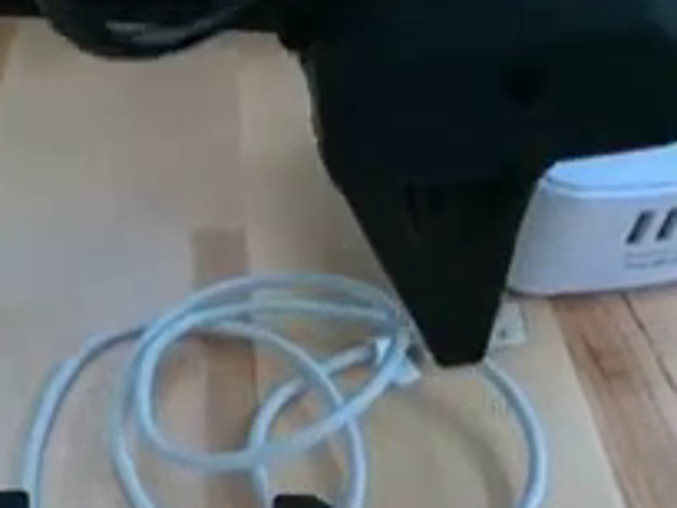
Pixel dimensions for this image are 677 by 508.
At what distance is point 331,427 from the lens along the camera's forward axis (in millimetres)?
293

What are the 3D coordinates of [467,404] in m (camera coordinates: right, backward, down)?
(0.034, -0.312, 0.042)

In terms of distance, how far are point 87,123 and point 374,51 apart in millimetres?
229

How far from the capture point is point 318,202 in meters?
0.378

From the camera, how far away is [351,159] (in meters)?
0.193

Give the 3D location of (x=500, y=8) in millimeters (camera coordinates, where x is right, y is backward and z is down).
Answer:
(25, -196, -41)

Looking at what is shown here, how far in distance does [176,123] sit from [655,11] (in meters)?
0.241

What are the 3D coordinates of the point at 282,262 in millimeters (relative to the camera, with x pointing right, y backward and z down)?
(-19, -348, 3)

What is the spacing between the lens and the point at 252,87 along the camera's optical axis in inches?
17.04

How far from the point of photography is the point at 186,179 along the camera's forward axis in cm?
37.6

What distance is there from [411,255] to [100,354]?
0.096 metres

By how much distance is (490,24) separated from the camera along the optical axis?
190 millimetres

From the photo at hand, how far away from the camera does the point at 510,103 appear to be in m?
0.191

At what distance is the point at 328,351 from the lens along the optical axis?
320 millimetres

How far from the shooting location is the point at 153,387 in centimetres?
29.3
